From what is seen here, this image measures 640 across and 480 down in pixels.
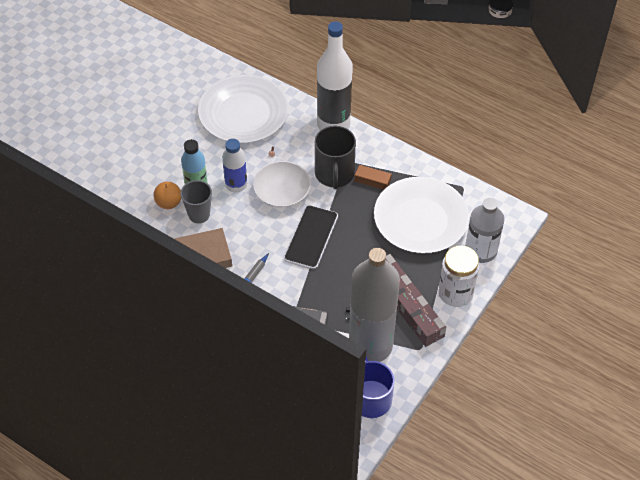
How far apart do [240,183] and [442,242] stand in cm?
45.1

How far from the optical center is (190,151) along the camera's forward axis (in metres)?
2.427

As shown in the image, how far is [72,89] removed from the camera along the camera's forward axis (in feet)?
8.951

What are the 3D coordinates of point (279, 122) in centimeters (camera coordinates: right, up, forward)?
(-9.1, 26.4, 264.9)

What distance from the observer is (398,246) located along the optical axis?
2.444m

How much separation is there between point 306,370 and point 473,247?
2.372ft

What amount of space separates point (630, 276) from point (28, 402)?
71.41 inches

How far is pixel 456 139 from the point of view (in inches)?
152.64

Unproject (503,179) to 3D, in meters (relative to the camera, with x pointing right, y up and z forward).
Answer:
(0.589, 0.194, 3.780)

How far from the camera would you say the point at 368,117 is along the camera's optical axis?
12.899 feet

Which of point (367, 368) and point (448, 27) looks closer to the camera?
point (367, 368)

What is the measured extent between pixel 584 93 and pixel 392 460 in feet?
4.736

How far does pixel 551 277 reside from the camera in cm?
356.2

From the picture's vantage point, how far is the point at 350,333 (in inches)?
89.65

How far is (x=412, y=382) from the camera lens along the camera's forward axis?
2.286 meters

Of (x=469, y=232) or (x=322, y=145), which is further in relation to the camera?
(x=322, y=145)
